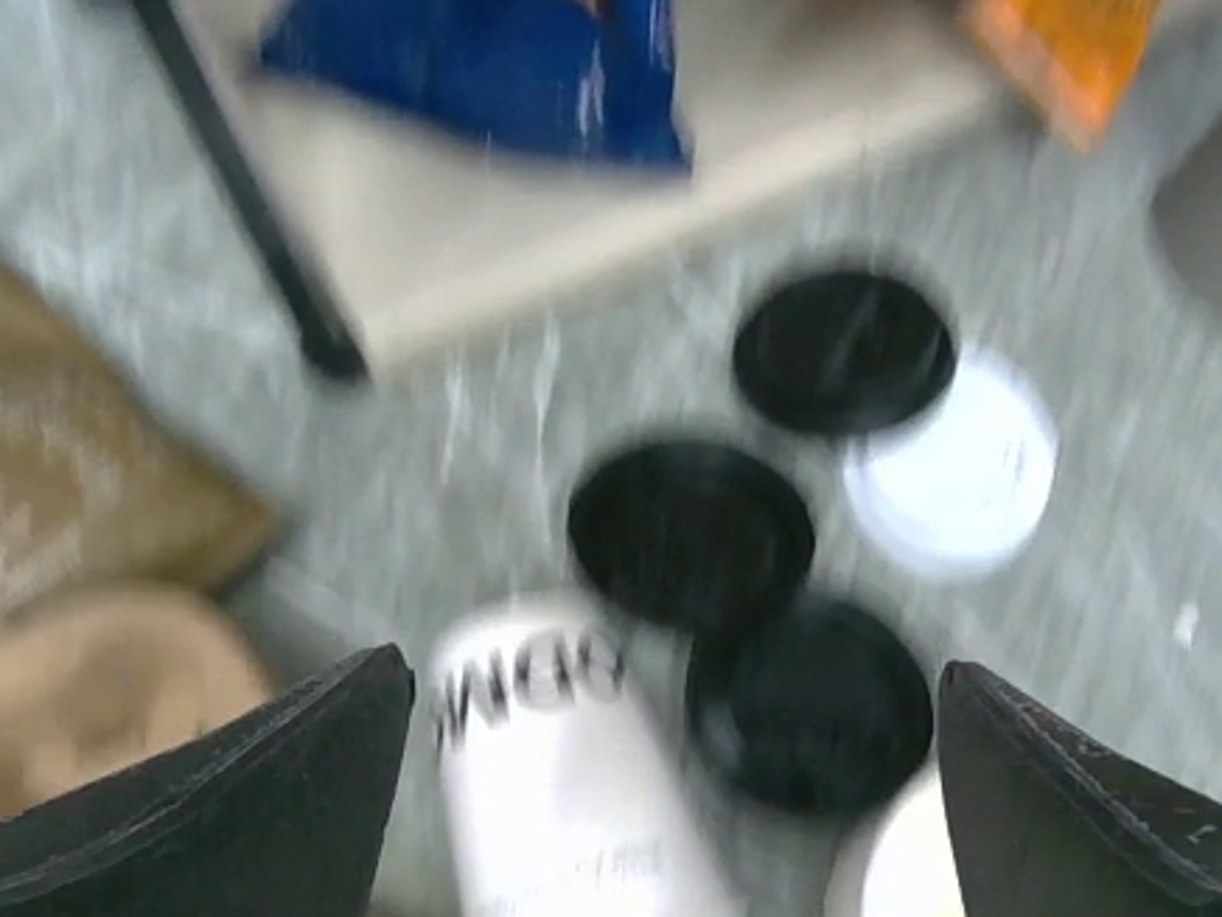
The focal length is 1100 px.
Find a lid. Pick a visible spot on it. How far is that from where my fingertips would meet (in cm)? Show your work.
Where the fingertips would meet: at (670, 684), depth ≈ 14.9 cm
Lid: at (845, 351), depth ≈ 42.8 cm
Forward = object depth − fingertip depth = 42.8 − 14.9 = 27.9 cm
Right of the fingertips ≈ 5.7 cm
Down from the fingertips ≈ -9.6 cm
Total distance = √(forward² + right² + down²) = √(27.9² + 5.7² + (-9.6)²) = 30.1 cm
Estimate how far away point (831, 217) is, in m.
0.485
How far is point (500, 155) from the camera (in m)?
0.424
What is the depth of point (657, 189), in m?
0.467
